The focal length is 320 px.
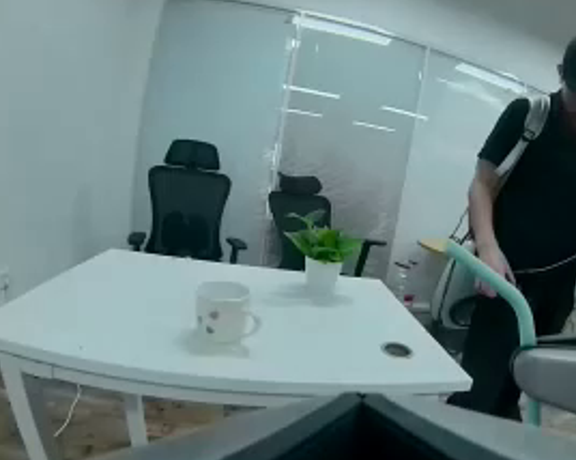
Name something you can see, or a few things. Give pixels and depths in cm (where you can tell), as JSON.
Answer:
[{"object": "cup", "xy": [226, 312], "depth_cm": 54.5}, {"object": "straw", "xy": [506, 295]}]

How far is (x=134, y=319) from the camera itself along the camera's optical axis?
24.08 inches

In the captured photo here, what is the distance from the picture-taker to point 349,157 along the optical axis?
2492 mm

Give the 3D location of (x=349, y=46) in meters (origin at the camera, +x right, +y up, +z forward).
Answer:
(0.437, 1.459, 2.333)

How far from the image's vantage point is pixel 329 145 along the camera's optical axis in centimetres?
247.9

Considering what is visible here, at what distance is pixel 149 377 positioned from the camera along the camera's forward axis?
47.4 cm

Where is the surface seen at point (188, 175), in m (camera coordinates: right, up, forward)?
(-0.638, 0.344, 2.065)

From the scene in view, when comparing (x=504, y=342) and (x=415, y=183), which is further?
(x=415, y=183)

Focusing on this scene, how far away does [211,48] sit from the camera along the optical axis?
236.7cm

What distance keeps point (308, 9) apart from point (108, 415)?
9.527 feet

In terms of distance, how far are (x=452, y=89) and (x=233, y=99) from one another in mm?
1799

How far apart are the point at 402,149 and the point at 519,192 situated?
1.823 metres

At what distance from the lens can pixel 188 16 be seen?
2.315 m

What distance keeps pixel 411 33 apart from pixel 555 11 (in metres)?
1.624

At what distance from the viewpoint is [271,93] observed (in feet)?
7.962

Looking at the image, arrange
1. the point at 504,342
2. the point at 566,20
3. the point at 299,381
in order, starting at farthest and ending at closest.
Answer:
the point at 566,20
the point at 504,342
the point at 299,381

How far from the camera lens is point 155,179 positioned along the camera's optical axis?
6.573 ft

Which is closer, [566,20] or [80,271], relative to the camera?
[80,271]
